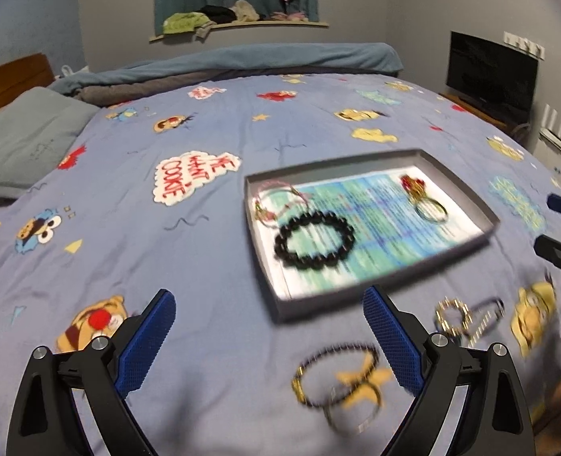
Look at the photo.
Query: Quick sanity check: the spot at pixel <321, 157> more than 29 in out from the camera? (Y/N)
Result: N
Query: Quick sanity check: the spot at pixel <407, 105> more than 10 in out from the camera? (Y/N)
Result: Y
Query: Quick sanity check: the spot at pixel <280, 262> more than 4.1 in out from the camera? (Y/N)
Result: Y
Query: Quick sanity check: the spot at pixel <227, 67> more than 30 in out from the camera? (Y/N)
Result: Y
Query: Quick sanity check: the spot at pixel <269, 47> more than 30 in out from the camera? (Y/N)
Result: Y
